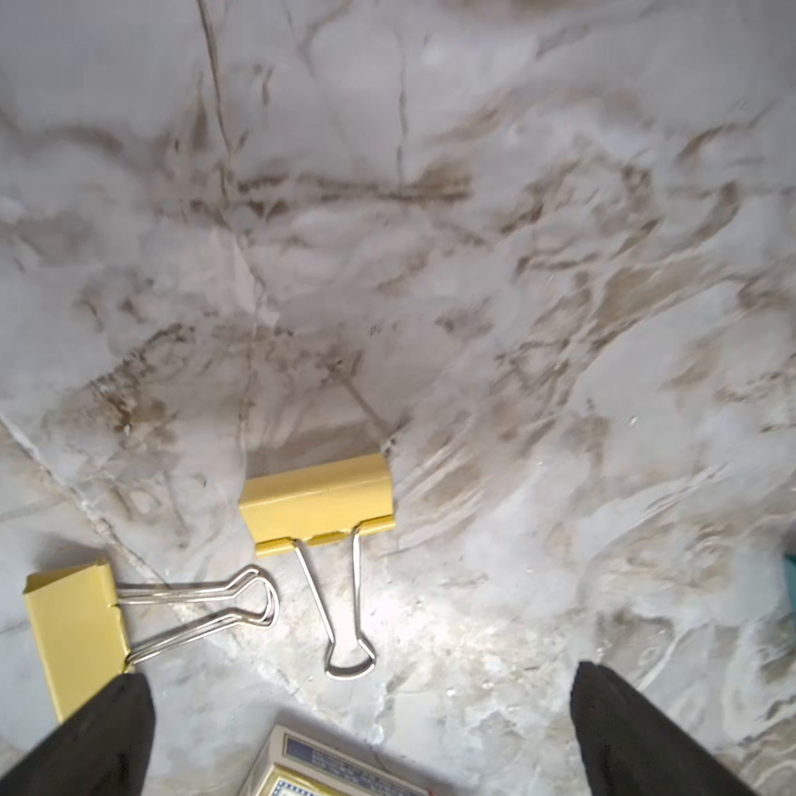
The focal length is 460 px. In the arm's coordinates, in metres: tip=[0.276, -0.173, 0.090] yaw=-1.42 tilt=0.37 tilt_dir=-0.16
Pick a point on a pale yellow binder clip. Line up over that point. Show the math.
Pale yellow binder clip: pixel (322, 504)
Spot straight below the gripper: (336, 547)
Gap right in the picture ≈ -0.005 m
Gap up in the picture ≈ 0.019 m
Picture right, in the arm's axes = (cos(yaw), sin(yaw)) = (cos(-1.42), sin(-1.42)) = (0.150, -0.989)
Picture up, in the arm's axes = (-sin(yaw), cos(yaw)) = (0.989, 0.150)
Move = gap right * picture right + gap up * picture up = -0.005 * (0.150, -0.989) + 0.019 * (0.989, 0.150) = (0.018, 0.008) m
Target = tip + move = (0.276, -0.173) + (0.018, 0.008) = (0.294, -0.165) m
Length of the move = sqrt(0.018^2 + 0.008^2) = 0.01970 m
Already lined up (within 0.02 m)? 0.01970 < 0.02, so yes
